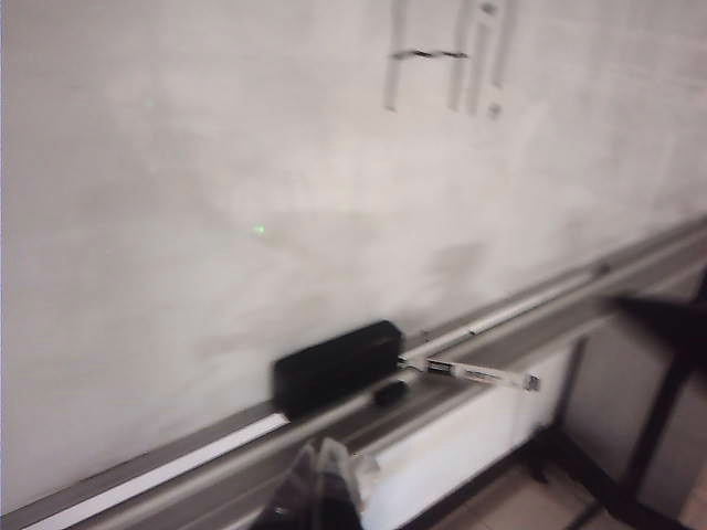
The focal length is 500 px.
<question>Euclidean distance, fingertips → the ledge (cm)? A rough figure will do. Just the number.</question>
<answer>35</answer>
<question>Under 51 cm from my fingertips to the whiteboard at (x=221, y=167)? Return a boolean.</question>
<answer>true</answer>
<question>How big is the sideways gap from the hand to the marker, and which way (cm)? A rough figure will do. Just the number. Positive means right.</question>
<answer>12</answer>
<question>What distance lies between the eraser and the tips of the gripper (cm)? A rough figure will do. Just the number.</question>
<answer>35</answer>
